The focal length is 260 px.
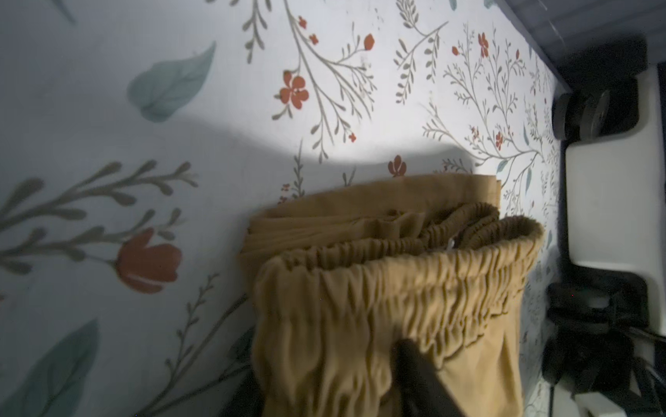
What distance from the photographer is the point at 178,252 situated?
8.2 cm

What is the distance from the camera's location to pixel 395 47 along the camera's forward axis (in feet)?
0.460

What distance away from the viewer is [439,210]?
0.465ft

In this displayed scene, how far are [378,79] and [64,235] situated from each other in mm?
132

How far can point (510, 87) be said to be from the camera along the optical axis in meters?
0.243

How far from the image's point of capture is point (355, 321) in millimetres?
81

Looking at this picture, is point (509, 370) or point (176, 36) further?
point (509, 370)

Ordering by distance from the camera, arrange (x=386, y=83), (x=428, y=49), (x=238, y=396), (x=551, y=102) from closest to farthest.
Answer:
(x=238, y=396), (x=386, y=83), (x=428, y=49), (x=551, y=102)

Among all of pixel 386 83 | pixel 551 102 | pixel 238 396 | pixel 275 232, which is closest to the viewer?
pixel 238 396

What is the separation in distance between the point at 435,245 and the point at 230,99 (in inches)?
4.13

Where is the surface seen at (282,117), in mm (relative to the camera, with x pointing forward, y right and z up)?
(101, -19, 33)

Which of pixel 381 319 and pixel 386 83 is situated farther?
pixel 386 83

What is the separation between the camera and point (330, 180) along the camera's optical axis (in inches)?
4.59

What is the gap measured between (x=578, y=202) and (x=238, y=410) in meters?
0.461

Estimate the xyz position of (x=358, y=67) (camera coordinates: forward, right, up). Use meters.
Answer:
(0.125, 0.013, 0.063)

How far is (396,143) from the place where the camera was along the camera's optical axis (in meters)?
0.144

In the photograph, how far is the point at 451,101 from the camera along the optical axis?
0.178m

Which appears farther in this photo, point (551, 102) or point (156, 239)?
point (551, 102)

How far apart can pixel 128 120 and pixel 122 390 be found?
2.77 inches

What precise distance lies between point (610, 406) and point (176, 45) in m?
0.371

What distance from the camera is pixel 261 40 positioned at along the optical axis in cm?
9.5

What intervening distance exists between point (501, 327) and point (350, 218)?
0.095 metres

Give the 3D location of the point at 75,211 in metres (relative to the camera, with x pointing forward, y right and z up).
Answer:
(0.068, -0.065, -0.001)
